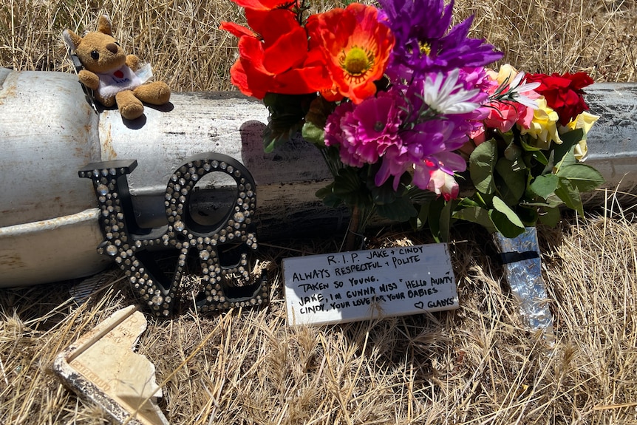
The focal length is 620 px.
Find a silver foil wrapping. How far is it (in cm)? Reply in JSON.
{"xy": [526, 279], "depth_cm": 78.9}
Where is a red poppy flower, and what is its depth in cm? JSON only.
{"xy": [275, 56], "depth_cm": 57.2}
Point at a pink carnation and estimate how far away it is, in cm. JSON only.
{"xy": [366, 128], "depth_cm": 56.3}
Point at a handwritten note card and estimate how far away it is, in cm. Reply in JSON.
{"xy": [369, 284], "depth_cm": 74.3}
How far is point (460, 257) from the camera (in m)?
0.821
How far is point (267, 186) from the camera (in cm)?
73.1
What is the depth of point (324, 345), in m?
0.726
